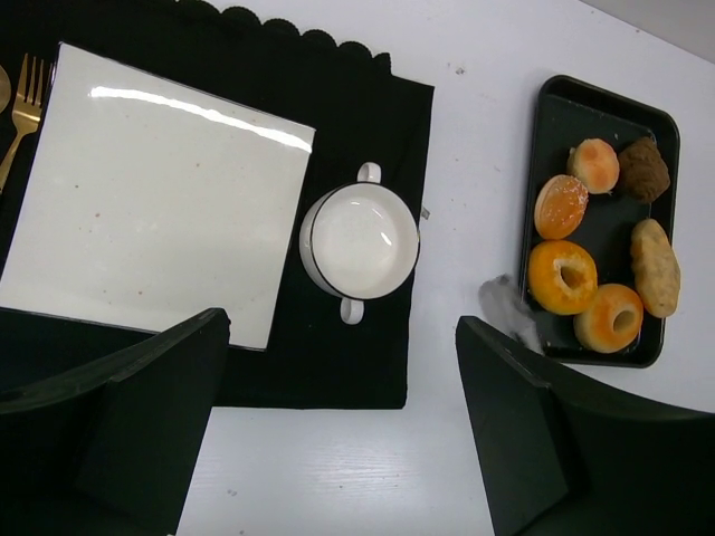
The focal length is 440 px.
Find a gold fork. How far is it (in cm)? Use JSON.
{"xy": [25, 101], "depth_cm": 34.2}
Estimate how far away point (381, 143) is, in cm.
45.0
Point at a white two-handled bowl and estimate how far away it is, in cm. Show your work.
Location: (360, 240)
Endpoints: (313, 280), (408, 207)
Span in pixels = √((408 − 313)² + (280 − 207)²) = 120 px
Actual span ≈ 11.1 cm
Distance from the camera = focal length × actual span / span in pixels = 440 × 11.1 / 120 = 40.7 cm
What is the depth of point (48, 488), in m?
0.064
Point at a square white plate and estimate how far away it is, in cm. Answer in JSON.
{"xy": [158, 190], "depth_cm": 37.4}
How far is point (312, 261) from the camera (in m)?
0.387
